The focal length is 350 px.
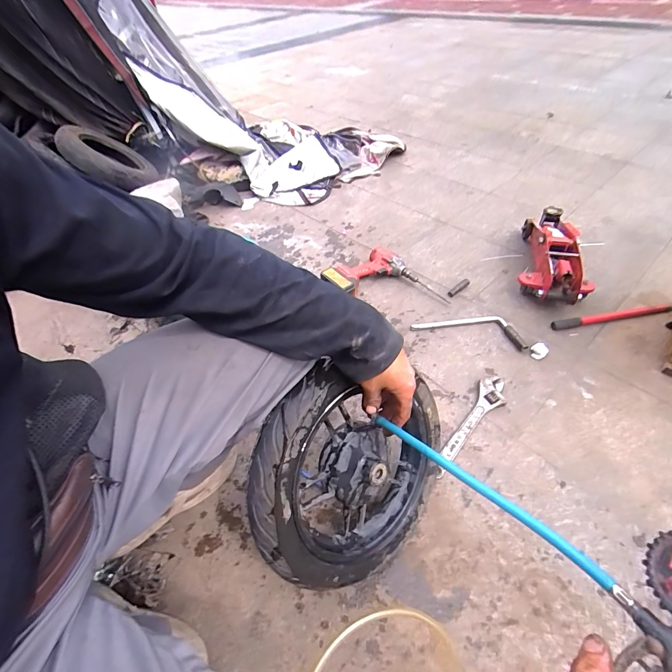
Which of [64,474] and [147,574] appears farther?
[147,574]

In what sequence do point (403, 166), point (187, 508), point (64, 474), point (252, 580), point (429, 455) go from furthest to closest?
1. point (403, 166)
2. point (187, 508)
3. point (252, 580)
4. point (429, 455)
5. point (64, 474)

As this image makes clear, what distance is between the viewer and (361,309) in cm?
41.9

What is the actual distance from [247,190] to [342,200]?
41.4 centimetres

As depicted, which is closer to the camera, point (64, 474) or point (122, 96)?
point (64, 474)

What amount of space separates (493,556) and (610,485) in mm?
264

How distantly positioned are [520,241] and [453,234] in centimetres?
21.5

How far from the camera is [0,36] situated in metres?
1.209

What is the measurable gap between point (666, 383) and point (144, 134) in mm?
1899

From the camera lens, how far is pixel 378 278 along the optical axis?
3.553ft

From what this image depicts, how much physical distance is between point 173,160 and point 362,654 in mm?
1708

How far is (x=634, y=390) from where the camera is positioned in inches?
30.93

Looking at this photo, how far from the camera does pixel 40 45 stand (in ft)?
3.923

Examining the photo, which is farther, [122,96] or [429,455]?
[122,96]

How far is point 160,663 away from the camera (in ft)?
1.025

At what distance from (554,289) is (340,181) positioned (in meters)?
1.004

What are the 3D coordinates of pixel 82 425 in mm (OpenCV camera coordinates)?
(-246, 87, 340)

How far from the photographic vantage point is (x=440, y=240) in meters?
1.222

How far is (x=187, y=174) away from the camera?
4.906 ft

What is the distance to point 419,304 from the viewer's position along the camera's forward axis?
3.304ft

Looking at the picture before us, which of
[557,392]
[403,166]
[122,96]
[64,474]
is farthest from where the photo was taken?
[403,166]

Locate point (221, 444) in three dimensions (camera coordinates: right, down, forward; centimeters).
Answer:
(-14.6, 13.8, 44.5)

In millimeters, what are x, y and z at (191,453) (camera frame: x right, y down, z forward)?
(-175, 143, 423)
